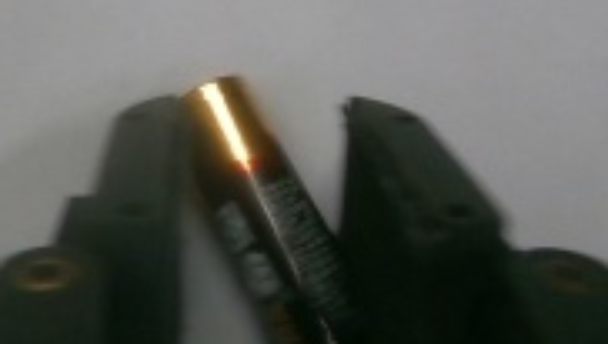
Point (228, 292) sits eleven centimetres from the camera.
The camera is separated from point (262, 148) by nine centimetres.
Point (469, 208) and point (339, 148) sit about five centimetres from each other.
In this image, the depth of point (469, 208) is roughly eight centimetres.
